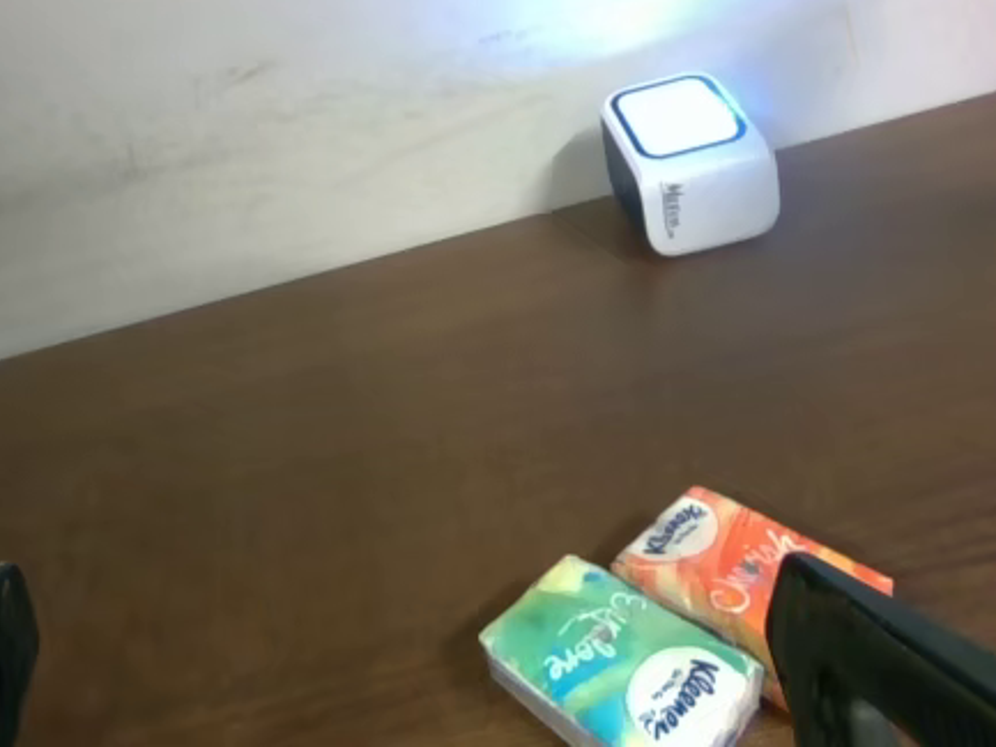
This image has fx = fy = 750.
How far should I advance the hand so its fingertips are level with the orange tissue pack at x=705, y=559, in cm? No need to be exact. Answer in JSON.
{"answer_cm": 13}

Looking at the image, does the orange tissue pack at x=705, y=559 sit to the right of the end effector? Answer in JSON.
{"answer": true}

